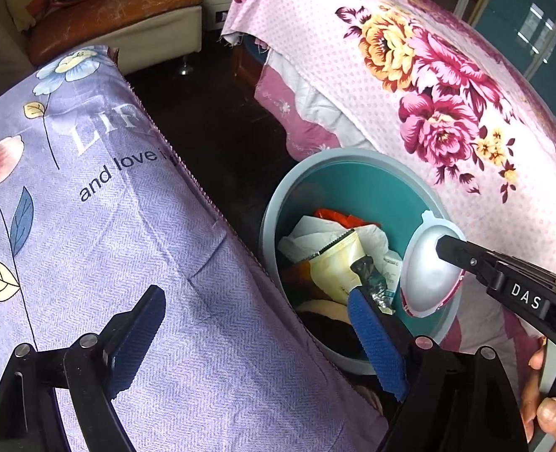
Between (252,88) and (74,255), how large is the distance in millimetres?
723

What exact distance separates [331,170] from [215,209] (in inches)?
6.09

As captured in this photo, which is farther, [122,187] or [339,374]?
[339,374]

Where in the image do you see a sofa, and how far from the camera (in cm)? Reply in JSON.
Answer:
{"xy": [115, 25], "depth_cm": 49.8}

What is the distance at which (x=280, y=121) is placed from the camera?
0.617 m

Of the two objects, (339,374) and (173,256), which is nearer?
(173,256)

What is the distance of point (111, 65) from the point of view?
0.723 feet

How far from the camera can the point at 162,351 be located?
0.385ft

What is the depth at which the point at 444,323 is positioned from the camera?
0.211 metres

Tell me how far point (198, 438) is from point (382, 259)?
0.279m

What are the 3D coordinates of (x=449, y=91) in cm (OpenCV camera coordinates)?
(23.4, -17.4, 25.1)

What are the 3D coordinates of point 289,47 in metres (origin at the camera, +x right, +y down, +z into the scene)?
(0.030, -0.348, 0.415)

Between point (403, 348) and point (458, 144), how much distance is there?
0.327 meters

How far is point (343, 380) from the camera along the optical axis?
167 millimetres

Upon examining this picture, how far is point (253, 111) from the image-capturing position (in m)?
0.896

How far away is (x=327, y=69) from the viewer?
0.383 meters

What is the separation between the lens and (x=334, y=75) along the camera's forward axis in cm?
38.0

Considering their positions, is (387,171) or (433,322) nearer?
(433,322)

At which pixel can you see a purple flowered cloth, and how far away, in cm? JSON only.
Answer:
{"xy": [73, 222], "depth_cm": 13.4}

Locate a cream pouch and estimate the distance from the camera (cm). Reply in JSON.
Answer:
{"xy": [335, 267], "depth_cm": 25.8}

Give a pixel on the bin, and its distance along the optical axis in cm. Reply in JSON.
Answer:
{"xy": [367, 183], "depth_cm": 31.4}
